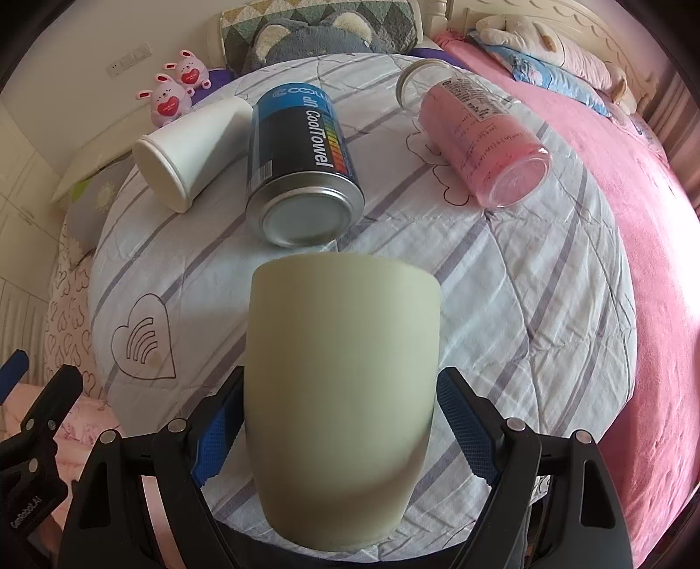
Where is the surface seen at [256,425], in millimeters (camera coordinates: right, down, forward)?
(-31, 44, 84)

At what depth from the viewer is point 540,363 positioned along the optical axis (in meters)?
0.132

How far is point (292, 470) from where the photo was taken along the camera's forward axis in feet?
0.243

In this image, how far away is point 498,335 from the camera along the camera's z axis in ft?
0.465

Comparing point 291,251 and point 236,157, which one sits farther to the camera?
point 236,157

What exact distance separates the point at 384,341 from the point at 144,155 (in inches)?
8.00

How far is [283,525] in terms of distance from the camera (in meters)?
0.076

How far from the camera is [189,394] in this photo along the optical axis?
0.449ft

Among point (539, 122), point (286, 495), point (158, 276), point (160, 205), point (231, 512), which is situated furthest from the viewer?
point (539, 122)

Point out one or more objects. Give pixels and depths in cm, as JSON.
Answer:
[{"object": "pale green cup", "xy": [341, 394], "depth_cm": 7.5}, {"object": "blue can", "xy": [302, 170], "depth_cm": 11.4}, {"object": "pink jar", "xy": [485, 144], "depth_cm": 12.9}, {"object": "white paper cup", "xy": [188, 149], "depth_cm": 14.1}, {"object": "striped quilt", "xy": [503, 280], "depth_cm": 15.3}]

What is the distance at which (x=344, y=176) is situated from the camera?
0.398 ft

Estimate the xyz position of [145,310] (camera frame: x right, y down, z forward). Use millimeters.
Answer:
(-144, 7, 156)

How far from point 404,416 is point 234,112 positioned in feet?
0.754

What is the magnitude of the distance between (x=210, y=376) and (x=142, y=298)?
3.38 inches

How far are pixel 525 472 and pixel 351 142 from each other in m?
0.237

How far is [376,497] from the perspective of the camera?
0.075 meters

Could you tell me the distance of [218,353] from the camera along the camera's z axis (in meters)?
0.145

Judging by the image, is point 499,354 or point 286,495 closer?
point 286,495
